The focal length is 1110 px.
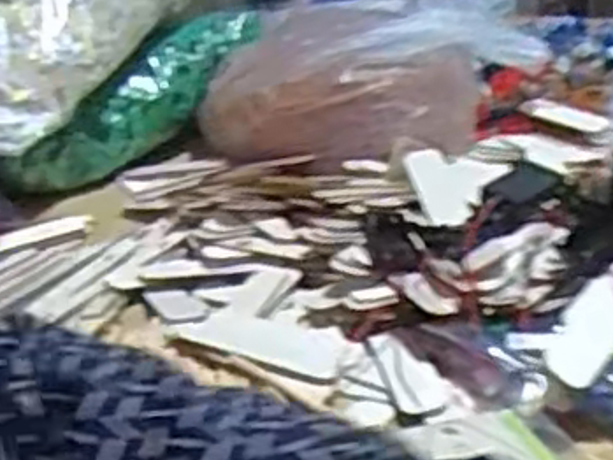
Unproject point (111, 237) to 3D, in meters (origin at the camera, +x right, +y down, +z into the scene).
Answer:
(-0.160, 0.006, 0.909)

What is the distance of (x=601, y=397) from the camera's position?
0.579 metres

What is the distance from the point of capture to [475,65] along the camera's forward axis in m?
1.111

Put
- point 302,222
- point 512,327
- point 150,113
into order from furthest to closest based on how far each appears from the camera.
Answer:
point 150,113
point 302,222
point 512,327

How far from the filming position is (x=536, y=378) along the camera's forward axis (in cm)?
59.8

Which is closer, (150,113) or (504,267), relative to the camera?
(504,267)

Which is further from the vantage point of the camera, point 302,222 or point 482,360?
point 302,222

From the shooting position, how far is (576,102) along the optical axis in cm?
107.5

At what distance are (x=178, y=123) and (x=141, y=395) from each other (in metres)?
0.757

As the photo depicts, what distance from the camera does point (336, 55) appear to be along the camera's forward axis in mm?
958

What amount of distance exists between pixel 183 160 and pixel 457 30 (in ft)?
0.929

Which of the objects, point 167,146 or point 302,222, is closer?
point 302,222

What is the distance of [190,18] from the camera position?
108.9 cm

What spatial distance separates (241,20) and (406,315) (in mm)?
493

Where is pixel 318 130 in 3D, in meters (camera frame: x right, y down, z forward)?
(0.011, -0.085, 0.944)

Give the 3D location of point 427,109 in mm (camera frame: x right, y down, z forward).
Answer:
(106, -105, 960)

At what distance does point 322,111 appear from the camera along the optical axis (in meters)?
0.941

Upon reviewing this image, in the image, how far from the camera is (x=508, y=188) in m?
0.716

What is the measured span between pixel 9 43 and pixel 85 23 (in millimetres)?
70

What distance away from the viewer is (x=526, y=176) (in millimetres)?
723

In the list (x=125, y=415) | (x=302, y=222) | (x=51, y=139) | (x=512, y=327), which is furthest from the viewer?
(x=51, y=139)

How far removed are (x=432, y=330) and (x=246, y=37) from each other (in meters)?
0.512

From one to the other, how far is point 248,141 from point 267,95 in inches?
1.79
